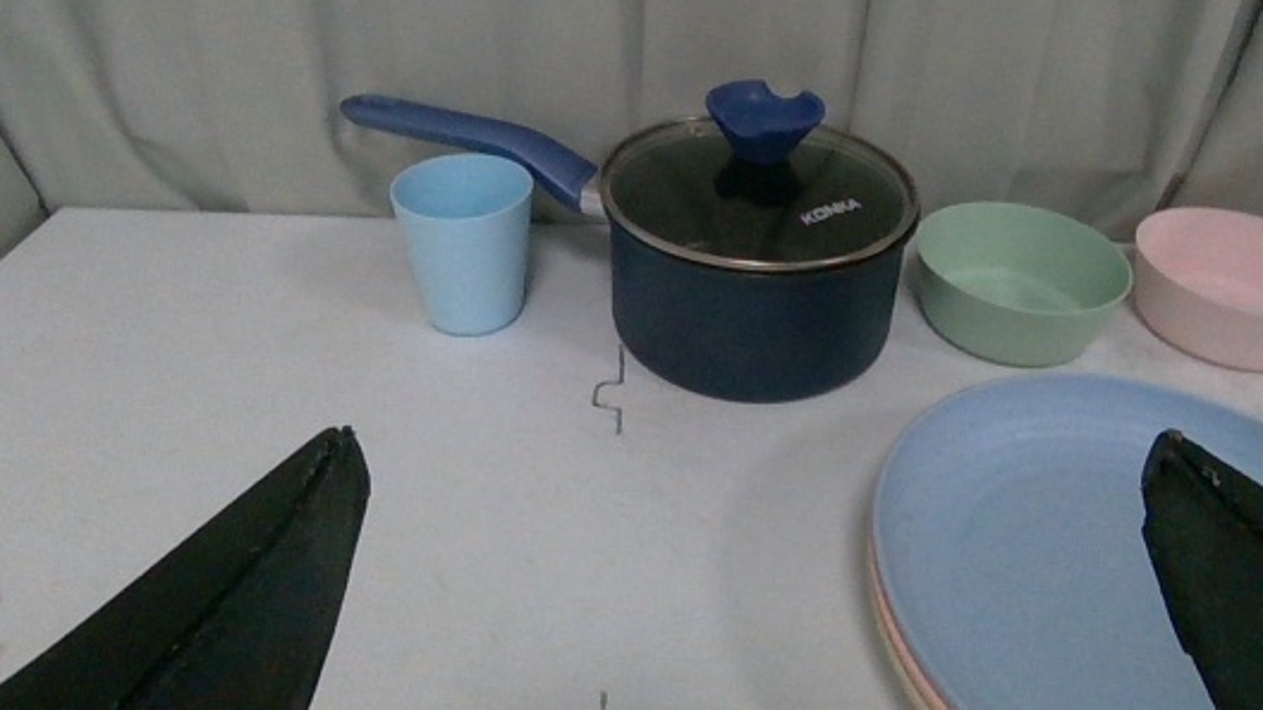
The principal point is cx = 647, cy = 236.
Q1. so where's the light blue cup relative to the camera? x, y, z please, in mm, axes x right, y down, z forward.
A1. -90, 2, 498

